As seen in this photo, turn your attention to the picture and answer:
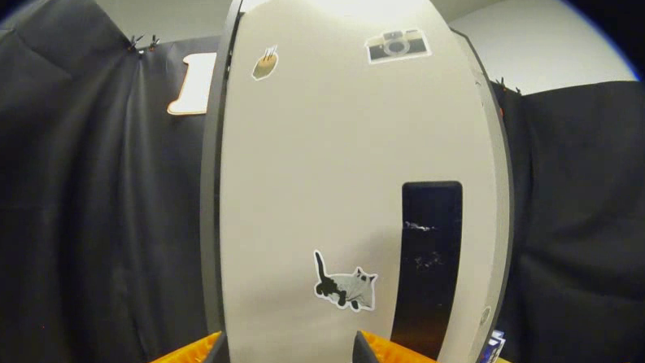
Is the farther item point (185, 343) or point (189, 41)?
point (189, 41)

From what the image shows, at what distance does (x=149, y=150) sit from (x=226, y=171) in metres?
0.597

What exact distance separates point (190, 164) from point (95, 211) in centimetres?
32.4

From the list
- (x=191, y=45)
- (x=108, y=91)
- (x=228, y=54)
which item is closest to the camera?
(x=228, y=54)

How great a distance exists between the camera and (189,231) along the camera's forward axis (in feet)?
2.174

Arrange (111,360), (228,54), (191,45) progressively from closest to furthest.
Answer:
(228,54), (111,360), (191,45)

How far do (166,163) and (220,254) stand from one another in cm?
57.8

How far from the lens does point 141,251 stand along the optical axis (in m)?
0.608

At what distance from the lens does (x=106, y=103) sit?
0.548 meters

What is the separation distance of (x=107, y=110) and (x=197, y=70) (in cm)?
32.9

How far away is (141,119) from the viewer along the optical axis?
2.219 ft

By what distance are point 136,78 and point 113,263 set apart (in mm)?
725

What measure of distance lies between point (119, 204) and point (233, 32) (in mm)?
647

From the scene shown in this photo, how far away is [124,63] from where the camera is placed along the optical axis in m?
0.613

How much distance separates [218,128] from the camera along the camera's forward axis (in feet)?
0.881

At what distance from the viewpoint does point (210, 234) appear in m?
0.249

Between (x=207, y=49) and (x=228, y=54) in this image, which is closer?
(x=228, y=54)

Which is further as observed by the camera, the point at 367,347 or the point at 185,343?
the point at 185,343

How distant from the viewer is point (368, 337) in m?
0.122

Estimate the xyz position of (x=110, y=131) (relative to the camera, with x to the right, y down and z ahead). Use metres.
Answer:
(-0.625, -0.210, 0.585)

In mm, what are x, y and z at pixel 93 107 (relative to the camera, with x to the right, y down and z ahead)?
(-605, -274, 481)

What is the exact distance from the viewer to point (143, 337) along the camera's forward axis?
1.763 ft

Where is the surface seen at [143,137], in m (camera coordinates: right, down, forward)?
(-0.548, -0.185, 0.670)
